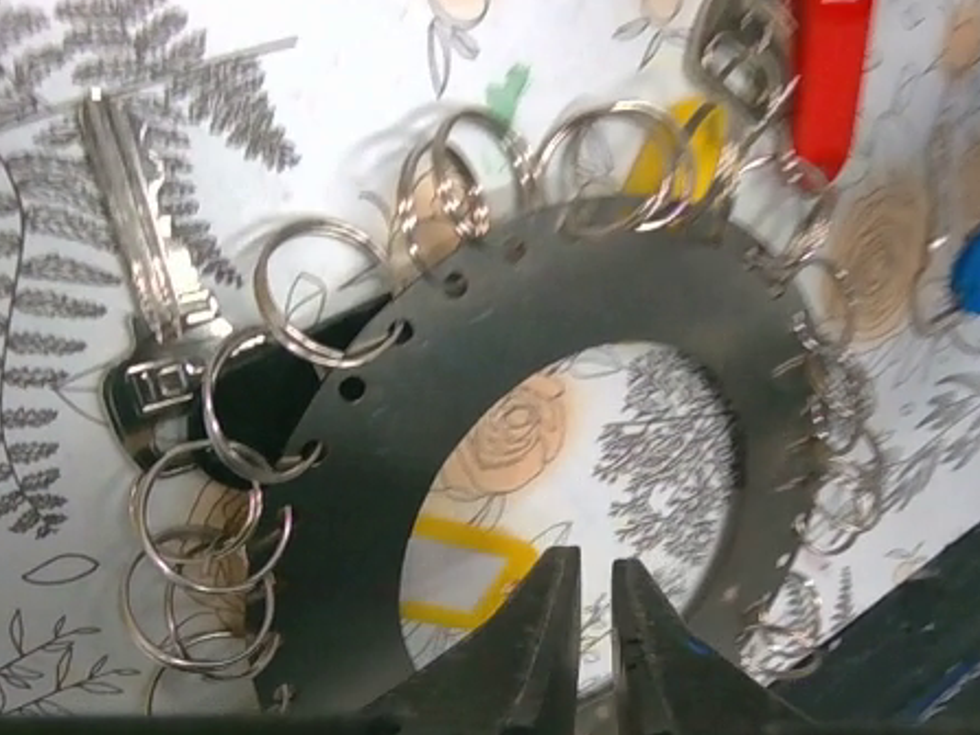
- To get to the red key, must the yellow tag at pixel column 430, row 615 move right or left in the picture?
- Right
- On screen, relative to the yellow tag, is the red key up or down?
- Up
